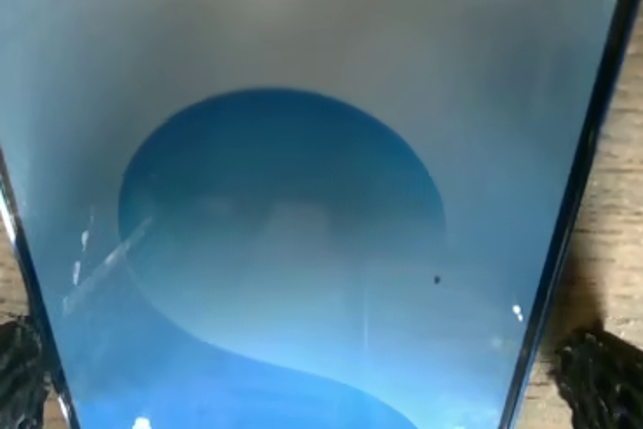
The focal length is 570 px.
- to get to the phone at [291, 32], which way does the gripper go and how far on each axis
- 0.002 m to the left / 0.056 m up / 0.003 m back
